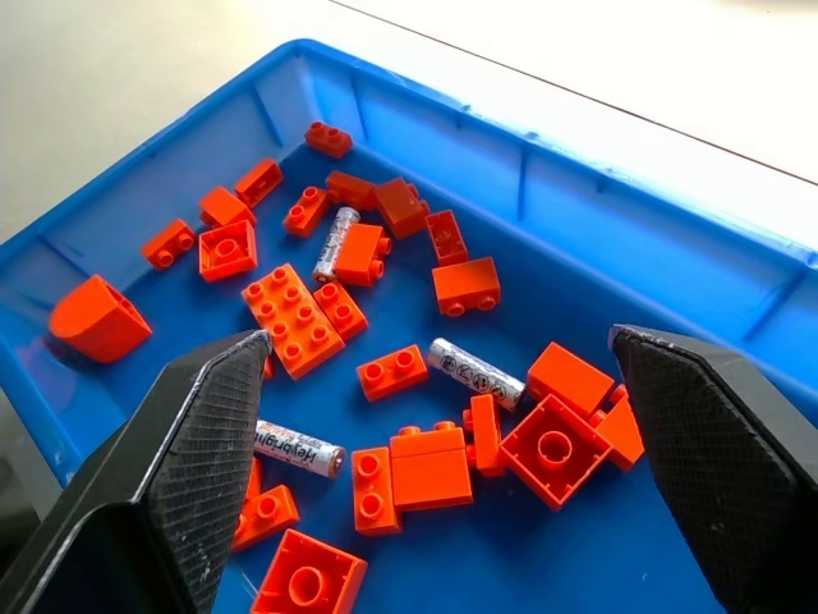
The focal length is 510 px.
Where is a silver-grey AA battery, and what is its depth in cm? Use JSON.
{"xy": [348, 216], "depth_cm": 27.5}
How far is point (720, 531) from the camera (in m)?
0.07
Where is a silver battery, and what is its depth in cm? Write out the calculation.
Pixel: (464, 367)
Endpoints: (430, 347), (519, 398)
Apparent span = sqrt((519 - 430)^2 + (398 - 347)^2) = 103 px
Physical span ≈ 4.4 cm
Distance = focal length * physical span / apparent span = 510 * 4.4 / 103 = 21.8 cm
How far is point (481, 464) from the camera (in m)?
0.19
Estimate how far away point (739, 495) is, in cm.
6.4
